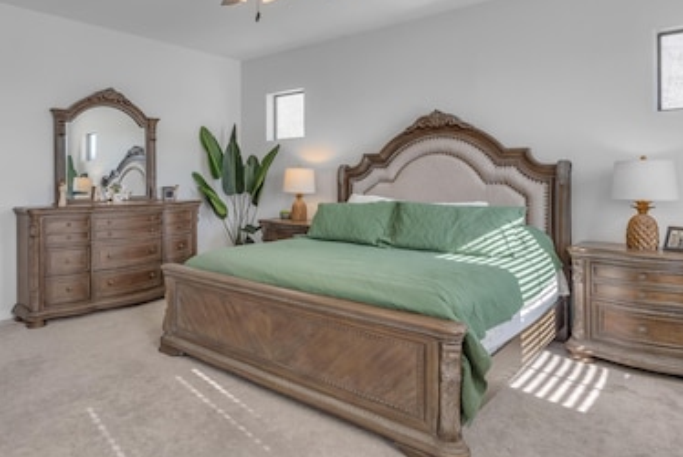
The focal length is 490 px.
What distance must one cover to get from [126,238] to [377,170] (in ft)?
8.35

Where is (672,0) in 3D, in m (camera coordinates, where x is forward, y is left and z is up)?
(3.77, -2.27, 1.63)

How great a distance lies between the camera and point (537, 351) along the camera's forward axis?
3.83m

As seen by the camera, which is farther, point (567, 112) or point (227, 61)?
point (227, 61)

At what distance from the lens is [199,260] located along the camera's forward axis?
3376 mm

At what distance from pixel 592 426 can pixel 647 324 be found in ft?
3.57

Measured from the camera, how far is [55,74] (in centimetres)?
413

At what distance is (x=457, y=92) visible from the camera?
4.65 metres

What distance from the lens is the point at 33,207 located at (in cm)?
392

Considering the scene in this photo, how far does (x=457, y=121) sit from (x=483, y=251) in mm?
1356

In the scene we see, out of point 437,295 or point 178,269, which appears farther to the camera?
point 178,269

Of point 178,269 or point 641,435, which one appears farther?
point 178,269

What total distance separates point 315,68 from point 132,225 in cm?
271

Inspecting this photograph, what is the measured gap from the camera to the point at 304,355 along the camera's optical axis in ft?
9.28

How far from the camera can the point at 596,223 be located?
421 cm

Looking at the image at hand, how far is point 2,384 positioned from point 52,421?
0.64m

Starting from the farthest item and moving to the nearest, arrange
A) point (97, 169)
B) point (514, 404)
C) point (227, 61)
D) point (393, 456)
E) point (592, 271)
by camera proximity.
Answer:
point (227, 61) → point (97, 169) → point (592, 271) → point (514, 404) → point (393, 456)

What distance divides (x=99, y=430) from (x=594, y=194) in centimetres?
378

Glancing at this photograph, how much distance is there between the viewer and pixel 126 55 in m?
4.74

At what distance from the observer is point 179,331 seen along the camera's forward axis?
344 centimetres

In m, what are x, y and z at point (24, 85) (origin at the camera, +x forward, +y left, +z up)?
(3.92, 2.90, 1.30)

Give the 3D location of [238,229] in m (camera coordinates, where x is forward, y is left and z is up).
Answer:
(6.27, 1.37, 0.00)

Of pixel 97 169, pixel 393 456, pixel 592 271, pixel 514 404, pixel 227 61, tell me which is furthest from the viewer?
pixel 227 61
